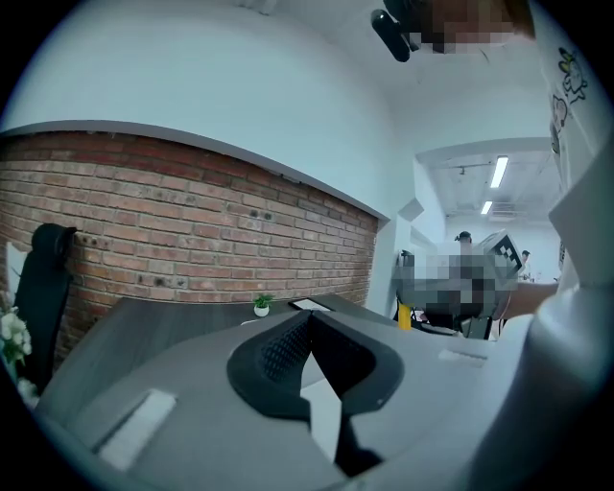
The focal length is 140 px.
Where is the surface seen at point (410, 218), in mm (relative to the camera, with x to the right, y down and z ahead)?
(1032, -254, 1272)

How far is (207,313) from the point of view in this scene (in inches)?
18.88

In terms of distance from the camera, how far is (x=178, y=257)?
47.7cm

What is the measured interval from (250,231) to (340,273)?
690mm

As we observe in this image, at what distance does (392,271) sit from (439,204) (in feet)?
10.236

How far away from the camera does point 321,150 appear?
2.239ft

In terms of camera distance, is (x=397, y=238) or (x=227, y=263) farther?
(x=397, y=238)

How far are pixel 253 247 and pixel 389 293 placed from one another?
1164 millimetres

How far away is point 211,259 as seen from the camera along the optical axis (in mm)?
557

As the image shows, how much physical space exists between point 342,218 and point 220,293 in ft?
2.845

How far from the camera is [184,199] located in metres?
0.472

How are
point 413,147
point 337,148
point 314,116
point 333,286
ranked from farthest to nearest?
point 413,147 → point 333,286 → point 337,148 → point 314,116

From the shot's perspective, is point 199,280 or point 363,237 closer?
point 199,280

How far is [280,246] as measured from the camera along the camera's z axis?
747mm

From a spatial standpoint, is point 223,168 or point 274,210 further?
point 274,210

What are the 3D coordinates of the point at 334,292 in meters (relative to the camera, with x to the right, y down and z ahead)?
(0.193, 0.354, 1.007)

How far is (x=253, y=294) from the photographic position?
26.63 inches

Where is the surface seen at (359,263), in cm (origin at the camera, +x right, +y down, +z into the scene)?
(43.0, 16.7, 116.1)

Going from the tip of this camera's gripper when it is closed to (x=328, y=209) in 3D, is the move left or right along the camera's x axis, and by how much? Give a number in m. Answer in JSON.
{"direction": "right", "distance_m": 0.127}

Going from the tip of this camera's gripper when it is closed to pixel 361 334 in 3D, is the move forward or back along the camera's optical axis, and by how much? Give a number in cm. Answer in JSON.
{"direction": "back", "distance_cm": 4.5}

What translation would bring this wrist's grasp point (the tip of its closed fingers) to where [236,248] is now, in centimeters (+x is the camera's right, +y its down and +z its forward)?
(-33.1, -2.8, 50.9)

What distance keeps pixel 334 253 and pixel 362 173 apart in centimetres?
58.5

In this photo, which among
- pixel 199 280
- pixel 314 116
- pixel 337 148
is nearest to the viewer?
pixel 199 280

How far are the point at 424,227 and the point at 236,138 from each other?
97.71 inches

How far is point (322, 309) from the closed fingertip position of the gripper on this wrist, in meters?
0.665

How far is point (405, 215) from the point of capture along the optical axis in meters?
1.208

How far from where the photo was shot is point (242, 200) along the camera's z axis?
24.17 inches
